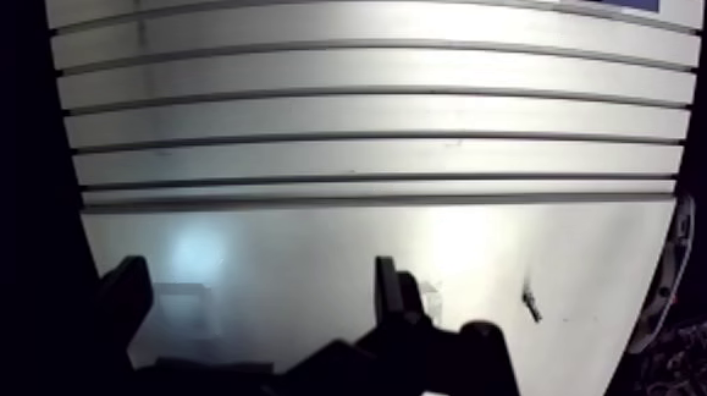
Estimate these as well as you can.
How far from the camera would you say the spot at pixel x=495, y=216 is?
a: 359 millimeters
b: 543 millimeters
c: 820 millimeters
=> b
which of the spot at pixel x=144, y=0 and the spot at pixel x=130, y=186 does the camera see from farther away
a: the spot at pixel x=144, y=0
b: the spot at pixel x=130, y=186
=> b
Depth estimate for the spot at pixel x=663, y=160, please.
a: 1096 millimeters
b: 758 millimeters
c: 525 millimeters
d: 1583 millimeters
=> c
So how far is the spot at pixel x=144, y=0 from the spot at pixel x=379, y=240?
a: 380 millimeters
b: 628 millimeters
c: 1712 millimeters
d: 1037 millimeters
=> a
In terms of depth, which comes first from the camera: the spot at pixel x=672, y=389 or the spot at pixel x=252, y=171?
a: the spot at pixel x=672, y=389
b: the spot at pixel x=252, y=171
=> b
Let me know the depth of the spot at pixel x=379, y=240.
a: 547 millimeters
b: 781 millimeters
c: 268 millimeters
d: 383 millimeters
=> a
